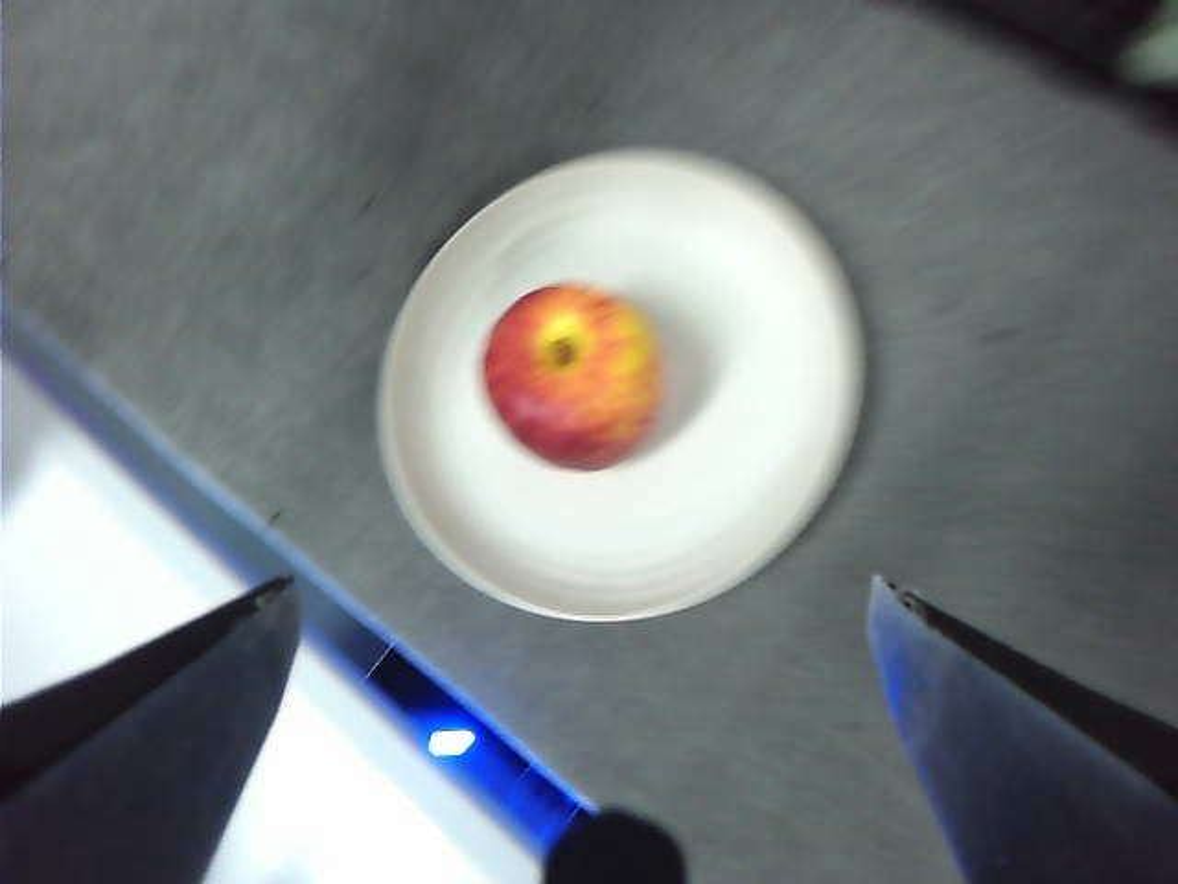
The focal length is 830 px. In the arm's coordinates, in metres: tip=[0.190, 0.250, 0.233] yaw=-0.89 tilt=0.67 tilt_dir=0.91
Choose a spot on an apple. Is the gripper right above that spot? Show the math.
Apple: at (573, 374)
Spot straight below the gripper: (689, 646)
Gap right in the picture: about -0.035 m
Gap up in the picture: about 0.093 m
Picture right, in the arm's axes = (cos(yaw), sin(yaw)) = (cos(-0.89), sin(-0.89)) = (0.629, -0.777)
Picture up, in the arm's axes = (-sin(yaw), cos(yaw)) = (0.777, 0.629)
Move = gap right * picture right + gap up * picture up = -0.035 * (0.629, -0.777) + 0.093 * (0.777, 0.629) = (0.050, 0.086) m
Goal = tip + move = (0.190, 0.250) + (0.050, 0.086) = (0.240, 0.336) m
Distance to move = sqrt(0.050^2 + 0.086^2) = 0.099 m
Lined up (within 0.02 m)? 0.099 >= 0.02, so no
